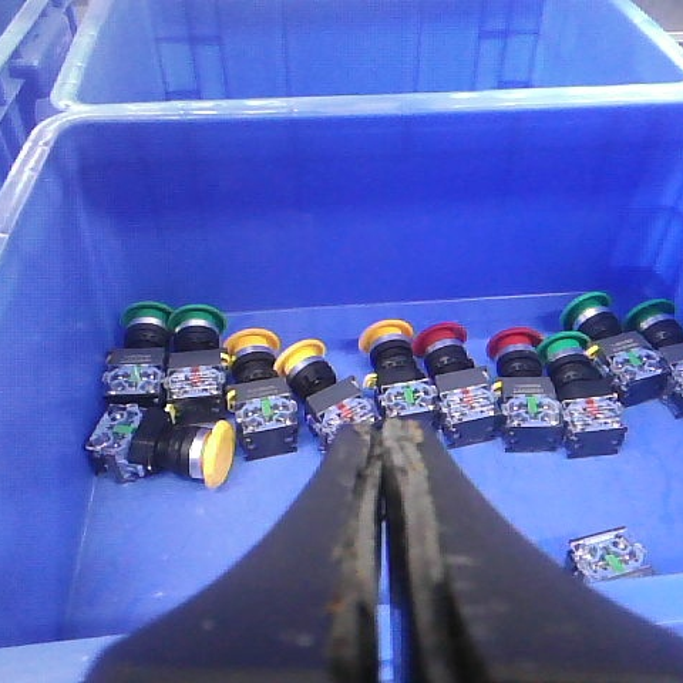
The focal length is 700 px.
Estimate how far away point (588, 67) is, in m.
0.63
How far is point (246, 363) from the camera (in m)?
0.45
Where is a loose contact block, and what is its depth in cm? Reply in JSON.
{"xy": [611, 557], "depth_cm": 36.0}
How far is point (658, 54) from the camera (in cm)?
52.5
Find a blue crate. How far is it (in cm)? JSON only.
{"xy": [9, 256], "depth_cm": 32.0}
